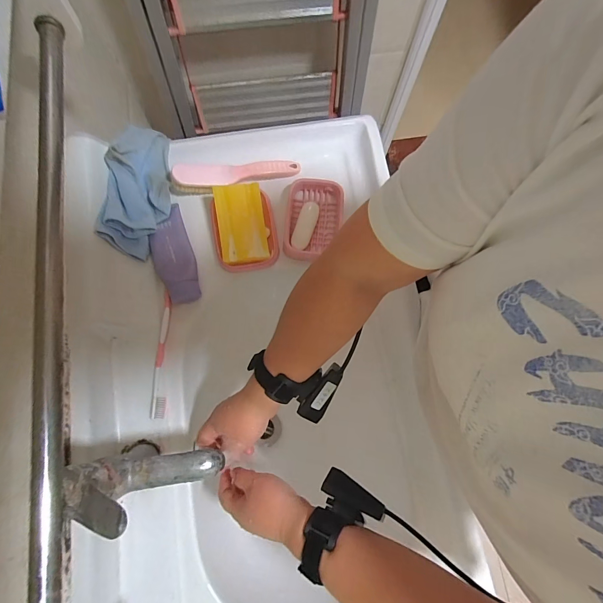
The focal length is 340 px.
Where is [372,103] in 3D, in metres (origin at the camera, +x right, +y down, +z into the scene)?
(0.209, -0.581, 0.999)

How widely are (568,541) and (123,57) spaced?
941mm

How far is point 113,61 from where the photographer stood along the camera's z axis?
685 mm

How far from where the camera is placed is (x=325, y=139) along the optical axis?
555 mm

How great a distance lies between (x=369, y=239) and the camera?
0.279 metres

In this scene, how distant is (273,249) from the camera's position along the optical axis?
52.3 centimetres

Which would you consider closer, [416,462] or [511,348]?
[511,348]

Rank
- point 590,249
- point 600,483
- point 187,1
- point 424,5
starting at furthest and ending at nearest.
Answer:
1. point 424,5
2. point 187,1
3. point 600,483
4. point 590,249

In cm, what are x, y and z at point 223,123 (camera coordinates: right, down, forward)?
(-19.0, -43.5, 83.1)

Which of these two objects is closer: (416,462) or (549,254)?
(549,254)

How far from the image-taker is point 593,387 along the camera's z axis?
0.169 m

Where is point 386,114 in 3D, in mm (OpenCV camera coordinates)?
(261, -574, 1046)

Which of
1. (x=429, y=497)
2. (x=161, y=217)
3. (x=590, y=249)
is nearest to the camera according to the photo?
(x=590, y=249)

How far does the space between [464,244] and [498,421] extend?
0.379 feet

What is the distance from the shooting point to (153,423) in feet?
1.510

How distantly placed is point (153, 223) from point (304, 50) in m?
0.580

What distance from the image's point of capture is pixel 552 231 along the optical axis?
16.1 centimetres

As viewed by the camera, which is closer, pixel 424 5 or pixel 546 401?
pixel 546 401

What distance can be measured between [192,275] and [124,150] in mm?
208

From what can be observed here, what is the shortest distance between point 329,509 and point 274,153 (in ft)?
1.662

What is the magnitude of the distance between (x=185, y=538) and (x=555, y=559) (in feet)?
1.409

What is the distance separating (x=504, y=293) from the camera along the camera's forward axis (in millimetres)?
190

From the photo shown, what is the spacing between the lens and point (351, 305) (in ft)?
1.039
